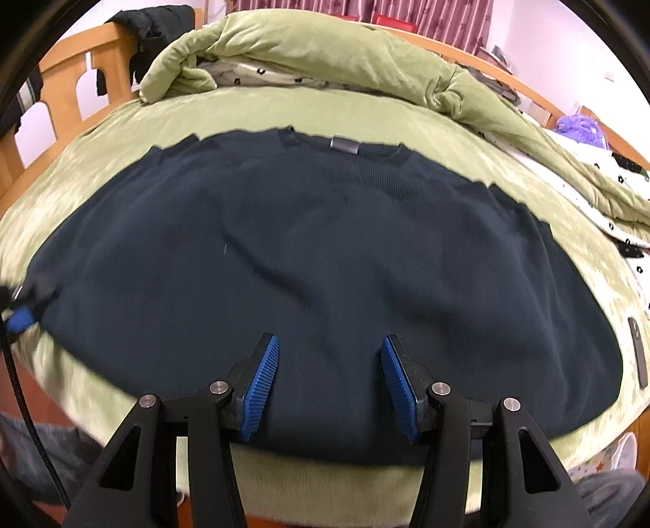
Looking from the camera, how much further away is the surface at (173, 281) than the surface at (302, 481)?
0.049 meters.
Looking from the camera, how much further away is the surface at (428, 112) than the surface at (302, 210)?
0.305 meters.
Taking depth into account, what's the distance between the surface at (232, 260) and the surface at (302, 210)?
0.068 meters.
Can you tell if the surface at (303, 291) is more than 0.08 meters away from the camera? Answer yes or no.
Yes.
